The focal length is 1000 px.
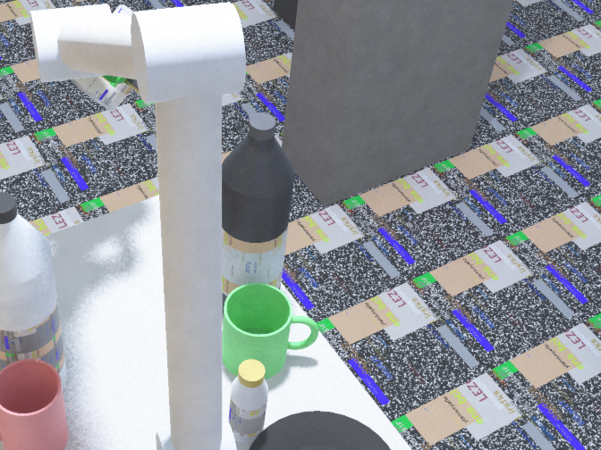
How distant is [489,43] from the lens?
2540 mm

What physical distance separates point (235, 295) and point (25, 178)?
1506 millimetres

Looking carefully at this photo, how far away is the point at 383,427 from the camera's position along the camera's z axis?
1.230 meters

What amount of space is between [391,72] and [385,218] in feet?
1.348

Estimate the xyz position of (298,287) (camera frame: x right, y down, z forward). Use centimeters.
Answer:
(-0.5, 15.3, 242.3)

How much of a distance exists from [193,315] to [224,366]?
38.3 centimetres

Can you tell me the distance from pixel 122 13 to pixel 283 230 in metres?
0.324

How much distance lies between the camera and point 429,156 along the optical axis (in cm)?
274.1

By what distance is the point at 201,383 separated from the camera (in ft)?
3.125

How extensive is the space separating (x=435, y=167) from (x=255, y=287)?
1.599 meters

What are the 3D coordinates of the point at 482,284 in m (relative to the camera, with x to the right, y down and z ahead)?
(0.450, 0.147, 2.490)

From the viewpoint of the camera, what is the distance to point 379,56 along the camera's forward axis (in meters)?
2.329

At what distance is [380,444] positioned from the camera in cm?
119.7

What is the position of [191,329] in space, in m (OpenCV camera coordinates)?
(-0.099, 0.095, 0.907)

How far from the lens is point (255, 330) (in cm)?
130.7

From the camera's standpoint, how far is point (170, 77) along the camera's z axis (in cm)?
73.7

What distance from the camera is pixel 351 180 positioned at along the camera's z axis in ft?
8.552
